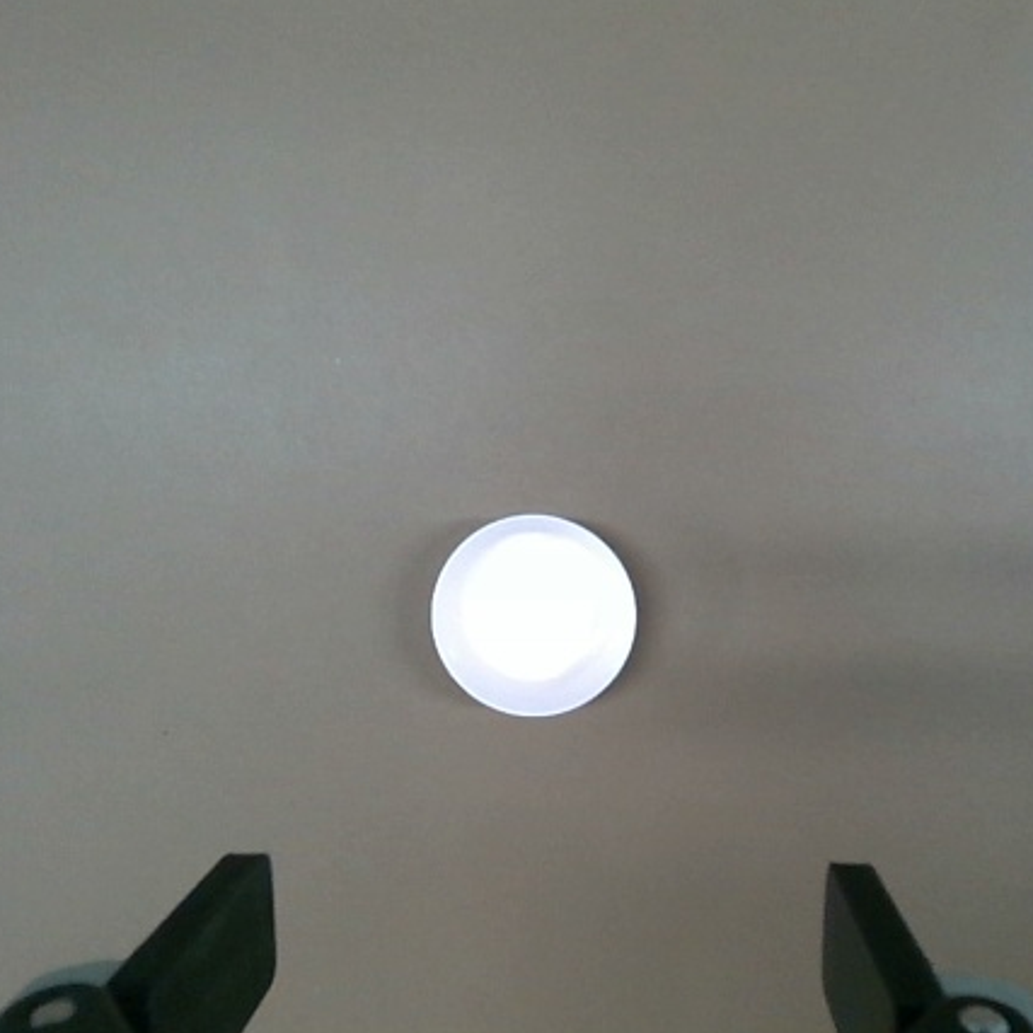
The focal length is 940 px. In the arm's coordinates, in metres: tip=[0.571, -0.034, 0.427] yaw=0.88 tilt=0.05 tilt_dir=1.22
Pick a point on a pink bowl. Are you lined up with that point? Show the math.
Pink bowl: at (533, 615)
Spot straight below the gripper: (562, 614)
Gap right in the picture: about -0.018 m
Gap up in the picture: about 0.000 m
Picture right, in the arm's axes = (cos(yaw), sin(yaw)) = (cos(0.88), sin(0.88)) = (0.637, 0.771)
Picture up, in the arm's axes = (-sin(yaw), cos(yaw)) = (-0.771, 0.637)
Move = gap right * picture right + gap up * picture up = -0.018 * (0.637, 0.771) + 0.000 * (-0.771, 0.637) = (-0.011, -0.014) m
New position = tip + move = (0.571, -0.034) + (-0.011, -0.014) = (0.560, -0.048) m
Length of the move = sqrt((-0.011)^2 + (-0.014)^2) = 0.018 m
Lined up (within 0.02 m)? 0.018 < 0.02, so yes
